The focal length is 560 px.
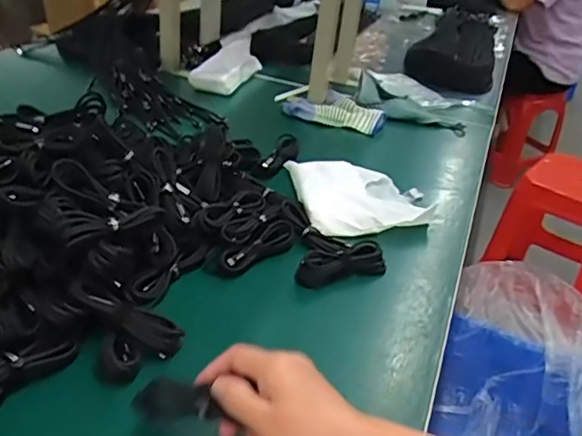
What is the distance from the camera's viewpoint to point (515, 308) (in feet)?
4.889

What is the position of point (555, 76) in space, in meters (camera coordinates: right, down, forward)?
(1.080, -0.578, 2.297)

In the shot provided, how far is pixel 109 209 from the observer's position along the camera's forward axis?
1.923ft

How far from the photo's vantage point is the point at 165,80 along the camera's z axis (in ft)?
3.529

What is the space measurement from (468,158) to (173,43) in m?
0.630

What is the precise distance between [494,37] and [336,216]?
4.088 feet

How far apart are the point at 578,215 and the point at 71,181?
63.40 inches

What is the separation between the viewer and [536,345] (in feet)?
4.649

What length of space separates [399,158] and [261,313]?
1.796 ft

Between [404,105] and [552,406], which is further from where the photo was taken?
[552,406]

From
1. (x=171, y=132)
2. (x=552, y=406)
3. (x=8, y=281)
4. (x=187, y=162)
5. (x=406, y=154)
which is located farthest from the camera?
(x=552, y=406)

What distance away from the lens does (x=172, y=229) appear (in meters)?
0.629

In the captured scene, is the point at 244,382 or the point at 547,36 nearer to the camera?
the point at 244,382

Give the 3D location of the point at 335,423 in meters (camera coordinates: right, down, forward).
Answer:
(0.030, 0.139, 0.380)

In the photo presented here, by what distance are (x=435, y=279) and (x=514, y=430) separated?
3.230ft

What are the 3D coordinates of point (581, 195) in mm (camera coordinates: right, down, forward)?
(934, -71, 1806)

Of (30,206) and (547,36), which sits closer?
(30,206)

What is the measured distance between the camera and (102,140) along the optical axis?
2.106 ft

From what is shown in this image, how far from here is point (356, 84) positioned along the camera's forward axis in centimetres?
120.4

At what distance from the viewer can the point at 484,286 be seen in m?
1.573

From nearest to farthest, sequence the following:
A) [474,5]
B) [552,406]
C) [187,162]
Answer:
[187,162] → [552,406] → [474,5]

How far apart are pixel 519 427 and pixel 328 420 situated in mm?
1265

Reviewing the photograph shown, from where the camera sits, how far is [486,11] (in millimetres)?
1724
